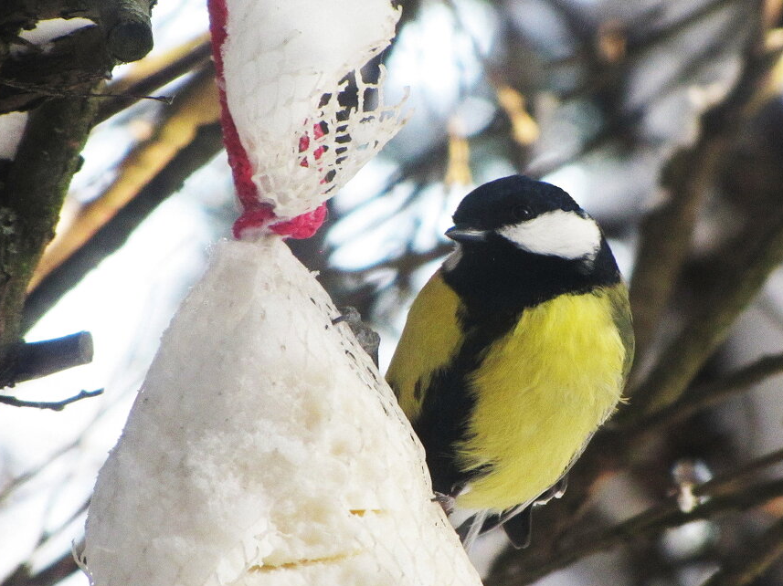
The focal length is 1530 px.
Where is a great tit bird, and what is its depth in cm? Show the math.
Location: (515, 351)
Endpoints: (471, 538), (541, 182)
Size in pixels = √((541 - 471)² + (538 - 182)²) = 363 px
True size ≈ 8.7 cm
Depth = focal length · true size / size in pixels = 1530 · 8.7 / 363 = 36.7 cm
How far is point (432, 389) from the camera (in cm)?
36.2
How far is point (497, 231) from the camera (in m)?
0.368
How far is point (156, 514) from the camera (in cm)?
26.7
